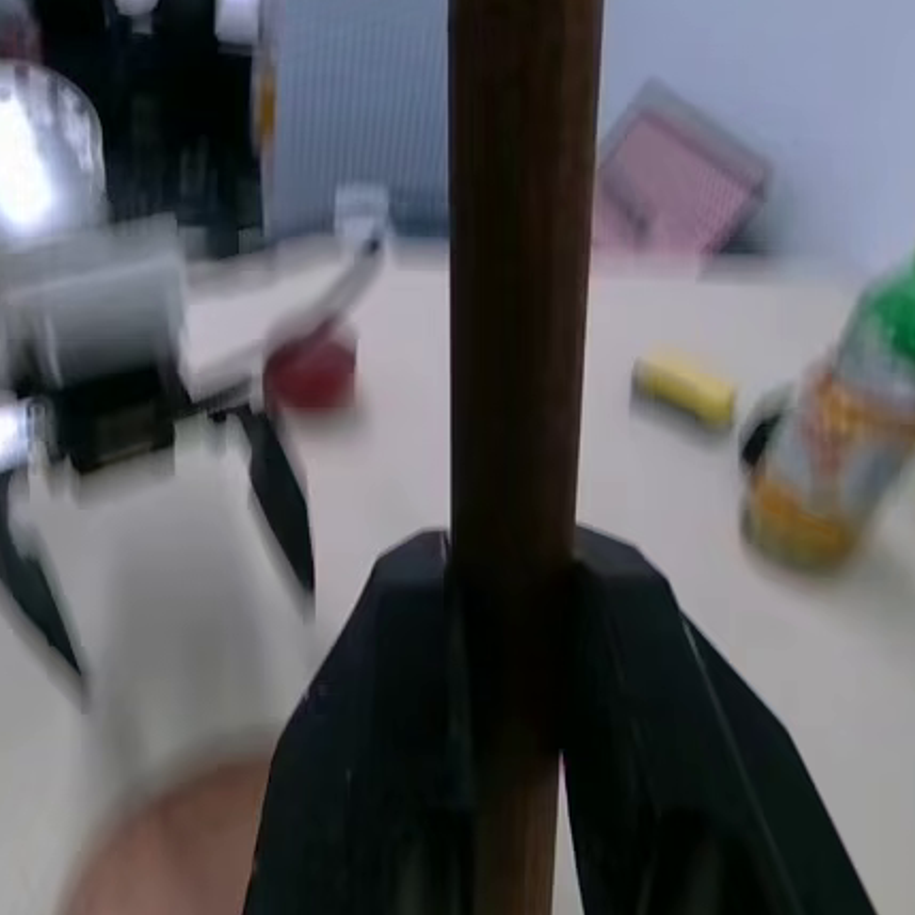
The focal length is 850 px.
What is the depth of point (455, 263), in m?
0.074
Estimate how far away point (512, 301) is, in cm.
7.3
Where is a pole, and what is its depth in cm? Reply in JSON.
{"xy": [523, 18], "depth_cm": 6.5}
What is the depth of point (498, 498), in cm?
7.9
